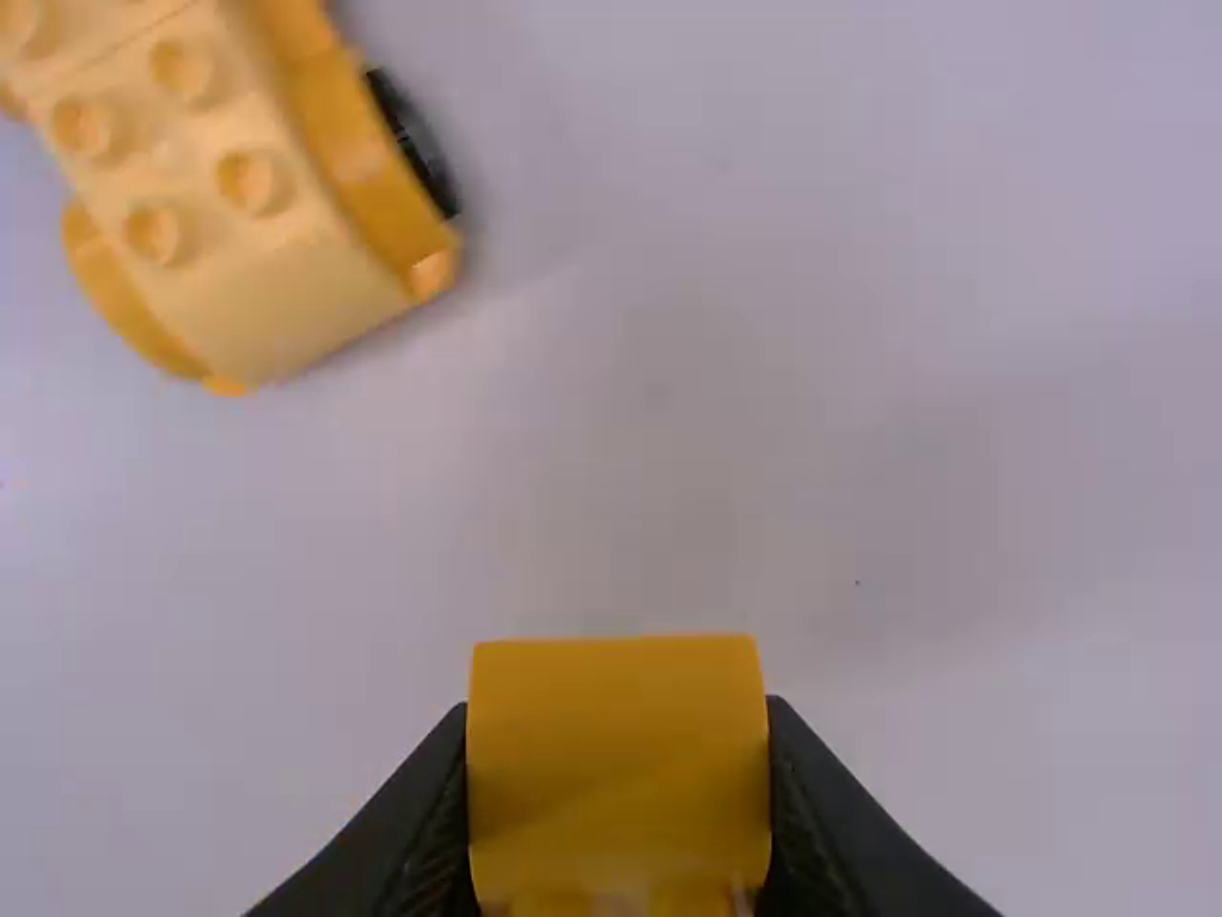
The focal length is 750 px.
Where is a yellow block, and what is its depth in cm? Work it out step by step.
Position in the image: (617, 753)
Edge pixels: (469, 781), (767, 772)
Size in the image = √((767 − 469)² + (781 − 772)²) = 298 px
Actual size ≈ 3.1 cm
Distance = focal length × actual size / size in the image = 750 × 3.1 / 298 = 7.8 cm
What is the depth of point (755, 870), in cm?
8.0
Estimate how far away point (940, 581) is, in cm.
16.9
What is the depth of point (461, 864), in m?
0.081
